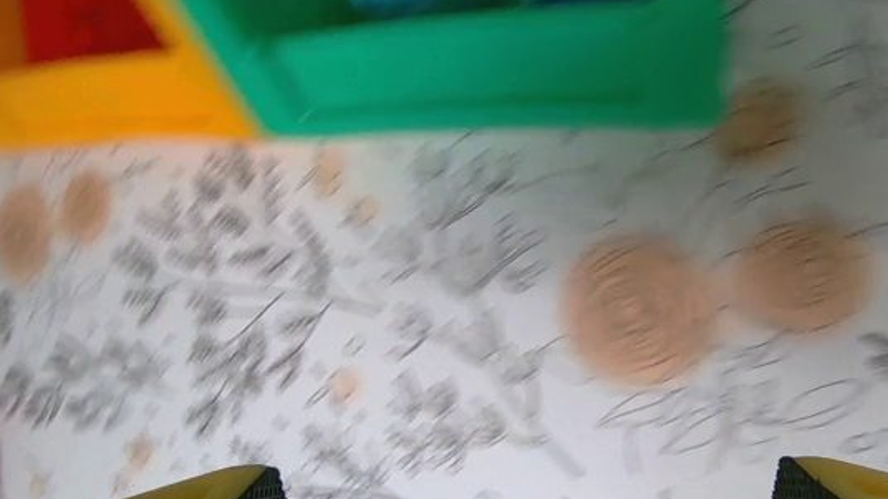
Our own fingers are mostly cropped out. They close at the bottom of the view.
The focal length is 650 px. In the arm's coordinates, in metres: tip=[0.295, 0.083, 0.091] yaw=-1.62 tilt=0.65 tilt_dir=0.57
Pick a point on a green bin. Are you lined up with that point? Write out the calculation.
Green bin: pixel (484, 72)
Spot straight below the gripper: (649, 404)
Gap right in the picture ~ -0.025 m
Gap up in the picture ~ 0.077 m
Picture right, in the arm's axes = (cos(yaw), sin(yaw)) = (cos(-1.62), sin(-1.62)) = (-0.049, -0.999)
Picture up, in the arm's axes = (-sin(yaw), cos(yaw)) = (0.999, -0.049)
Move = gap right * picture right + gap up * picture up = -0.025 * (-0.049, -0.999) + 0.077 * (0.999, -0.049) = (0.078, 0.021) m
New position = tip + move = (0.295, 0.083) + (0.078, 0.021) = (0.373, 0.104) m
Length of the move = sqrt(0.078**2 + 0.021**2) = 0.081 m
Lined up (within 0.02 m)? 0.081 >= 0.02, so no
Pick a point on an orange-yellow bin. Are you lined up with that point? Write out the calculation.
Orange-yellow bin: pixel (103, 105)
Spot straight below the gripper: (649, 404)
Gap right in the picture ~ -0.151 m
Gap up in the picture ~ 0.087 m
Picture right, in the arm's axes = (cos(yaw), sin(yaw)) = (cos(-1.62), sin(-1.62)) = (-0.049, -0.999)
Picture up, in the arm's axes = (-sin(yaw), cos(yaw)) = (0.999, -0.049)
Move = gap right * picture right + gap up * picture up = -0.151 * (-0.049, -0.999) + 0.087 * (0.999, -0.049) = (0.094, 0.147) m
New position = tip + move = (0.295, 0.083) + (0.094, 0.147) = (0.389, 0.230) m
Length of the move = sqrt(0.094**2 + 0.147**2) = 0.174 m
Lined up (within 0.02 m)? 0.174 >= 0.02, so no
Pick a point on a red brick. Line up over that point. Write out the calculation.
Red brick: pixel (77, 5)
Spot straight below the gripper: (649, 404)
Gap right in the picture ~ -0.177 m
Gap up in the picture ~ 0.125 m
Picture right, in the arm's axes = (cos(yaw), sin(yaw)) = (cos(-1.62), sin(-1.62)) = (-0.049, -0.999)
Picture up, in the arm's axes = (-sin(yaw), cos(yaw)) = (0.999, -0.049)
Move = gap right * picture right + gap up * picture up = -0.177 * (-0.049, -0.999) + 0.125 * (0.999, -0.049) = (0.134, 0.171) m
New position = tip + move = (0.295, 0.083) + (0.134, 0.171) = (0.429, 0.254) m
Length of the move = sqrt(0.134**2 + 0.171**2) = 0.217 m
Lined up before the move (within 0.02 m)? 0.217 >= 0.02, so no
